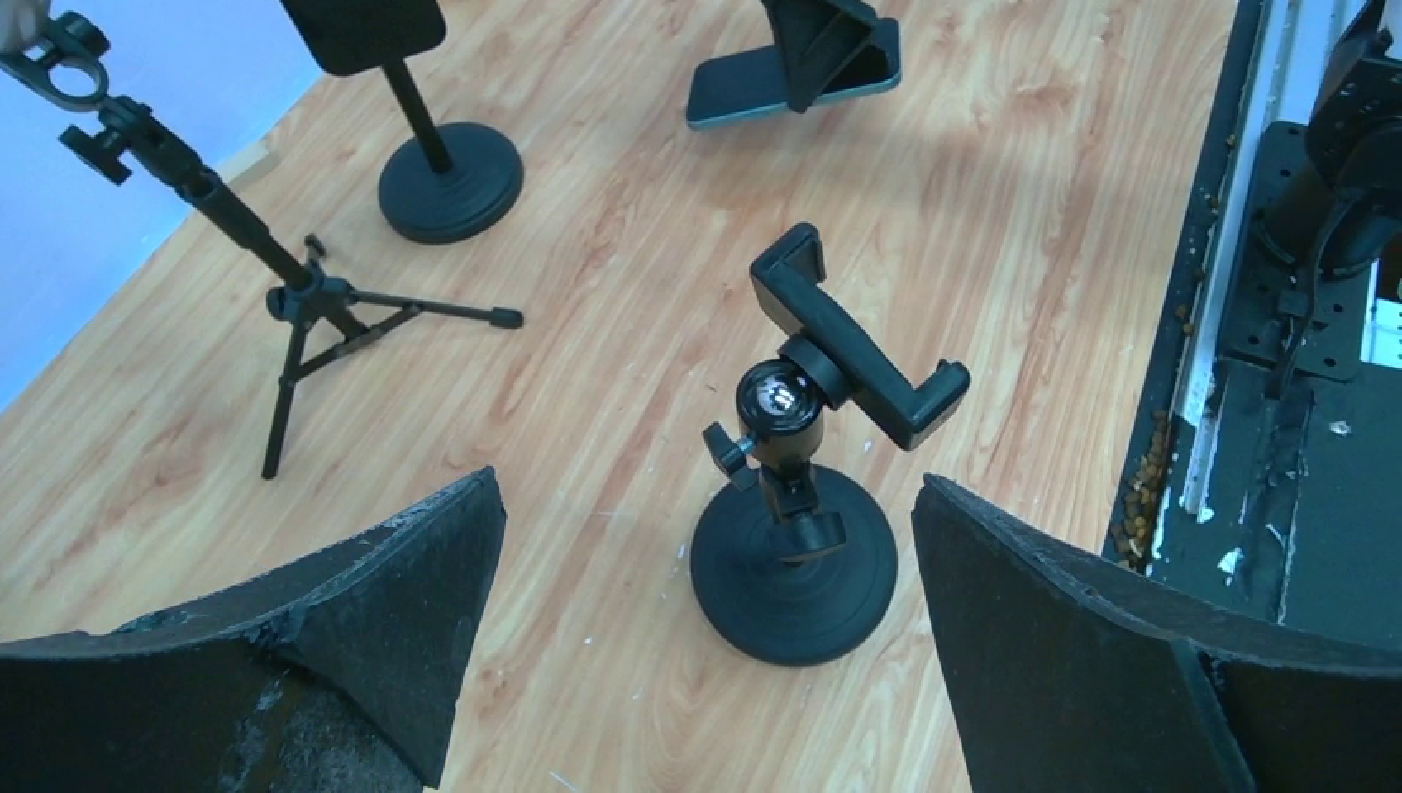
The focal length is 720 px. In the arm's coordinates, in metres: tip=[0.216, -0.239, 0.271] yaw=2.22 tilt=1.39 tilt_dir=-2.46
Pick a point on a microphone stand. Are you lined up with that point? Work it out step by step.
Microphone stand: at (224, 207)
Going straight down, the gripper lands at: (776, 669)
Gap right in the picture ≈ -0.267 m
Gap up in the picture ≈ 0.203 m
Picture right, in the arm's axes = (cos(yaw), sin(yaw)) = (cos(2.22), sin(2.22)) = (-0.605, 0.797)
Picture up, in the arm's axes = (-sin(yaw), cos(yaw)) = (-0.797, -0.605)
Move = gap right · picture right + gap up · picture up = -0.267 · (-0.605, 0.797) + 0.203 · (-0.797, -0.605) = (0.000, -0.336) m
New position = tip + move = (0.216, -0.239) + (0.000, -0.336) = (0.216, -0.575) m
Length of the move = √(0.000² + (-0.336)²) = 0.336 m
Lined up (within 0.02 m)? 0.336 ≥ 0.02, so no
